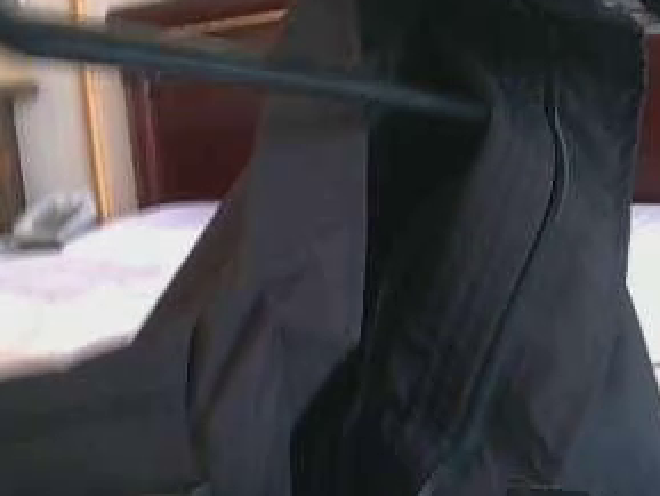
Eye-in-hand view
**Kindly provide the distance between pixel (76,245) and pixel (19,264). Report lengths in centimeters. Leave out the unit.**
31.9

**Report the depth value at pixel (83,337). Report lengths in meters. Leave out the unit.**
1.109

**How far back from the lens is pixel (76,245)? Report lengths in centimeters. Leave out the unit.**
198.2

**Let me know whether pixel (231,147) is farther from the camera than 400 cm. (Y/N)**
N.

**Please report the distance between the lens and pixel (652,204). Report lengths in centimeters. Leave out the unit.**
162.3

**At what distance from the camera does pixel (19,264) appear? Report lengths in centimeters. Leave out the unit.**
166.5

